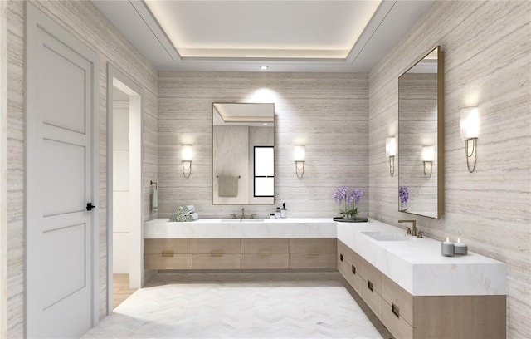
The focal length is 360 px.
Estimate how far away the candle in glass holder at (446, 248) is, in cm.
233.6
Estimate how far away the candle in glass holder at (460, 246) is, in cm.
235.9
